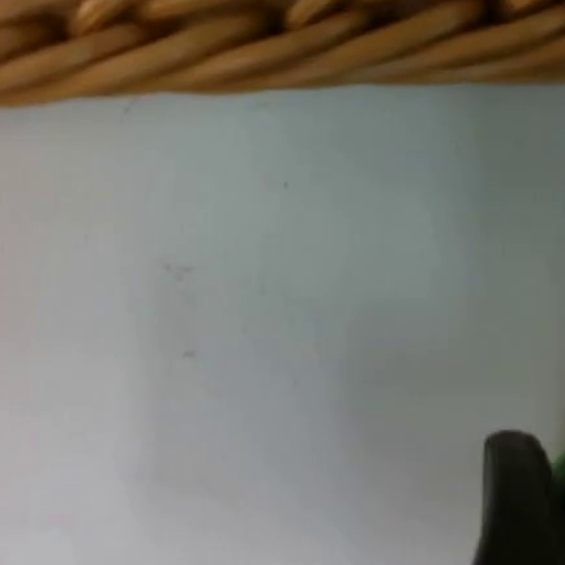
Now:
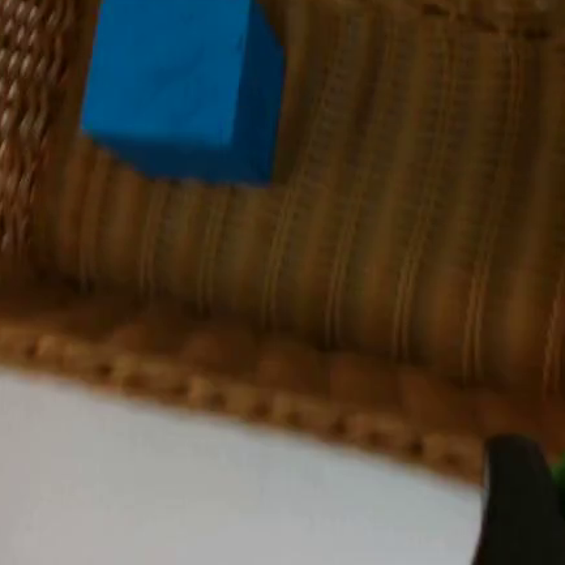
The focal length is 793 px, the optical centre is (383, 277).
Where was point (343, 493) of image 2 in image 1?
[346, 332]
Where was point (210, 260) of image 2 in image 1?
out of view
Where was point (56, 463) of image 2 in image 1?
out of view
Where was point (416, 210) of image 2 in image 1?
out of view
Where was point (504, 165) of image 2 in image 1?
out of view
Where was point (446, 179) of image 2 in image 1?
out of view
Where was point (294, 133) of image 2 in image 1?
out of view
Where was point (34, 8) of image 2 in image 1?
out of view
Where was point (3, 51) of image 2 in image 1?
out of view
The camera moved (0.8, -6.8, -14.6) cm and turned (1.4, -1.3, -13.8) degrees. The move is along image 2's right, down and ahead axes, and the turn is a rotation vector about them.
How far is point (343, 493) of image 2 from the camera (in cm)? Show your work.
Match in image 1: (346, 332)
Lens distortion: small
Corrected for the turn = (346, 332) rotated by (-1.4, 1.3, 13.8) degrees = (349, 343)
Parallax in y = 343 - 493 = -150 px
Pixels from centre = 343 - 277 = 66 px
Depth = (focal length * move down - pixels from centre * move ahead) / parallax = (793 * (-6.8) - 66 * (-14.6)) / (-150) = (-5392.4 - (-963.6)) / (-150) = -4428.8 / (-150) = 29.5 cm
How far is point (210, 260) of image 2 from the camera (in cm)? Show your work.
Match in image 1: out of view, so can't triangulate
Depth ≈ 29.8 cm
